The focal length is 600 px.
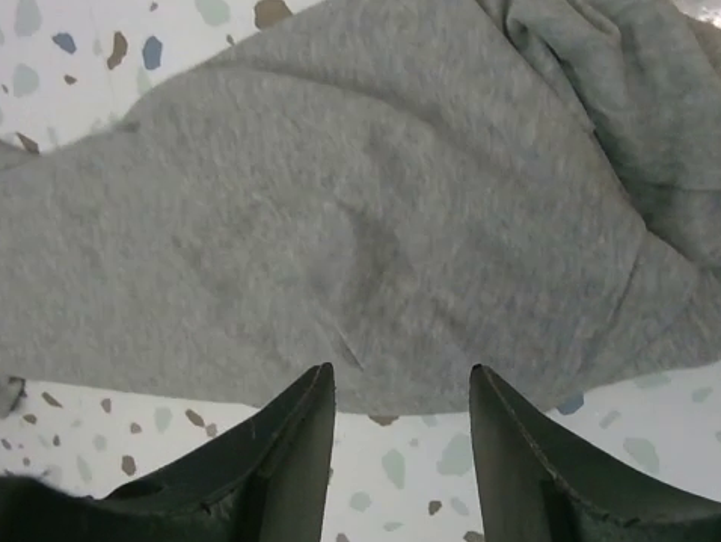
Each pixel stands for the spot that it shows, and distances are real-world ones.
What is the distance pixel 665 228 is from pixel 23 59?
33.1 cm

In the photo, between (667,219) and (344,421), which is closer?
(667,219)

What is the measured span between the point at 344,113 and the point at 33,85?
204 mm

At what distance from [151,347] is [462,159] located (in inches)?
7.87

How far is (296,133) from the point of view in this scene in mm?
247

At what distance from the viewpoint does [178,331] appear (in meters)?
0.311

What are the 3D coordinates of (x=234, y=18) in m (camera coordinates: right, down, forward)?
(-0.056, -0.112, 0.274)

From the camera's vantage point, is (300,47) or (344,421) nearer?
(300,47)

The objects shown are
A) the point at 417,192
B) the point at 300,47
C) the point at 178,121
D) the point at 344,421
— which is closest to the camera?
the point at 417,192

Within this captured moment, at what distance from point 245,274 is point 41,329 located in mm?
143

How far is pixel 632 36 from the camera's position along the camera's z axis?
0.194 metres

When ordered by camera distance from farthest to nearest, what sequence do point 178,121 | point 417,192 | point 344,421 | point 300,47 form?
point 344,421 > point 178,121 > point 300,47 > point 417,192

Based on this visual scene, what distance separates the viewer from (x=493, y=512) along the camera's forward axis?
10.9cm

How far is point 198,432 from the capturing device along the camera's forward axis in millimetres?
349

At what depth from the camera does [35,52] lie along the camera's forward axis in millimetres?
331

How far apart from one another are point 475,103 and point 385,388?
4.67 inches

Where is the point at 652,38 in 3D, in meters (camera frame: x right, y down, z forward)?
(0.096, -0.076, 0.191)

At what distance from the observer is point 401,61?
0.226m

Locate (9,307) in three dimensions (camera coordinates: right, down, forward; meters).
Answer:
(-0.199, 0.021, 0.350)

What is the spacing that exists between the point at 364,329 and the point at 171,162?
0.416 ft

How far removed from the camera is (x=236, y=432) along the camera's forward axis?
0.096 meters

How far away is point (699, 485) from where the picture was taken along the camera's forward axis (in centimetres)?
23.0

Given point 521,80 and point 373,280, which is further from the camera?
point 373,280
